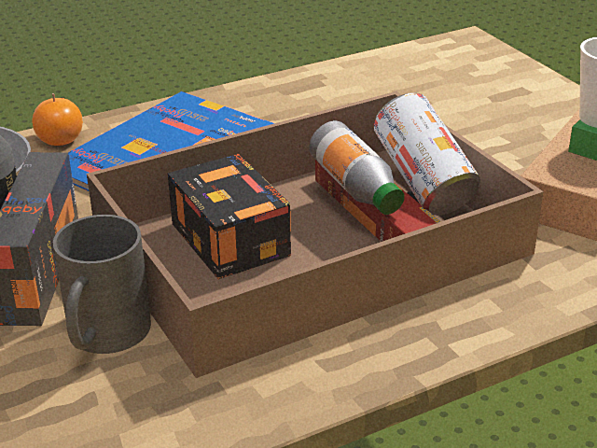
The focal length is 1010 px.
will need to grip the can, how wide is it
In cm, please. Return JSON. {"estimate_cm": 6.5}
For my lab report, what is the width of the bottle at (355, 167) in cm? Return JSON. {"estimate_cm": 4.8}
How long is it, the can in cm? Return JSON. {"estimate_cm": 13.2}
